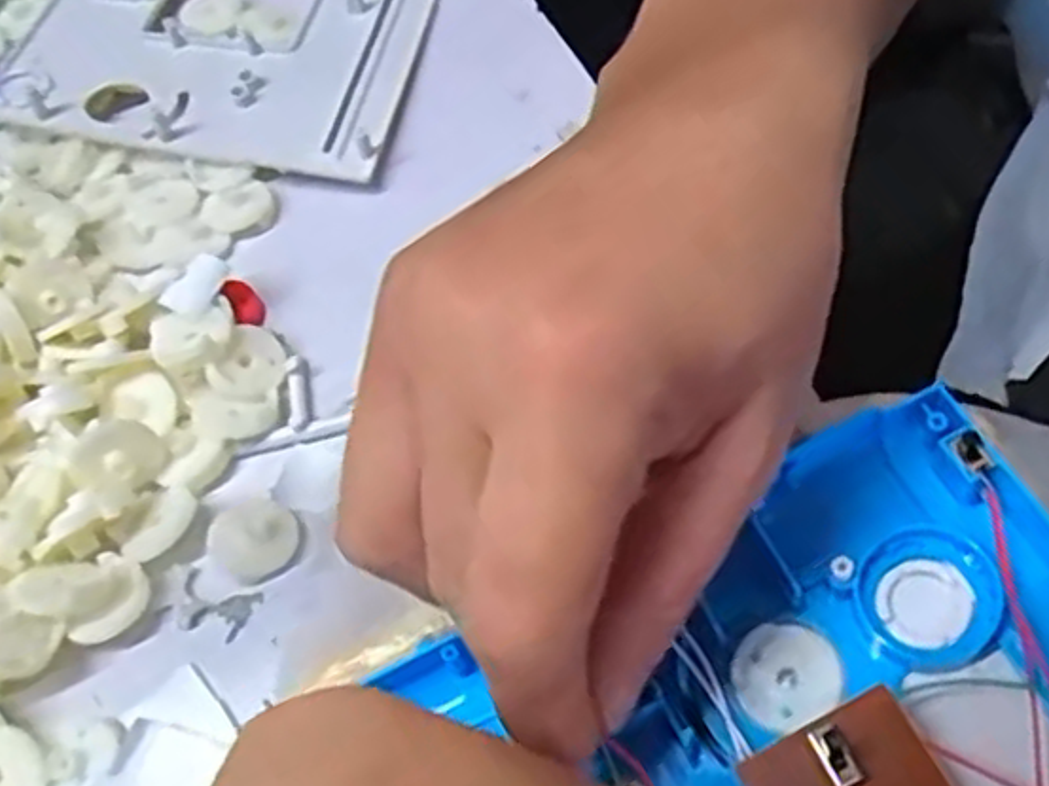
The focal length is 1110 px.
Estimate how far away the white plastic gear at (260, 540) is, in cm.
29.9
